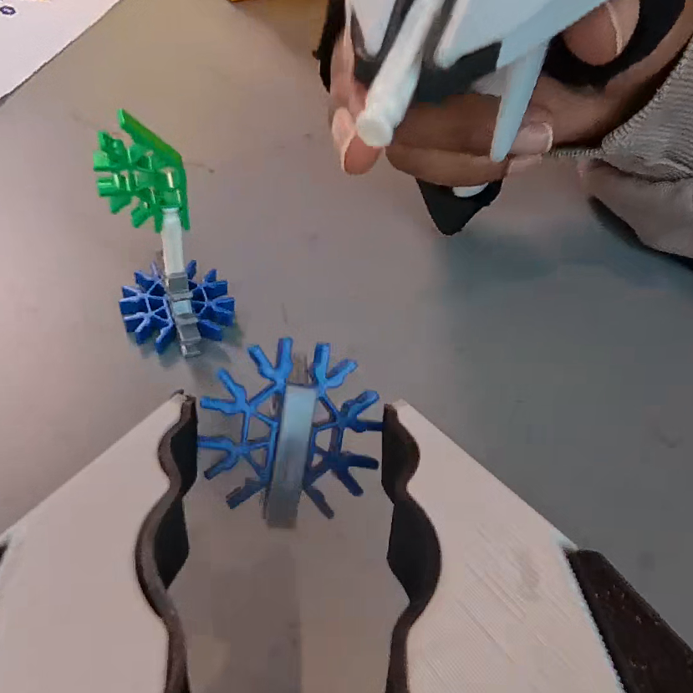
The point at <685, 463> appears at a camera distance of 0.250 metres.
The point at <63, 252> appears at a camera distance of 0.240 metres.
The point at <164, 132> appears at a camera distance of 0.298 metres.
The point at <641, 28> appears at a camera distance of 0.194 metres.
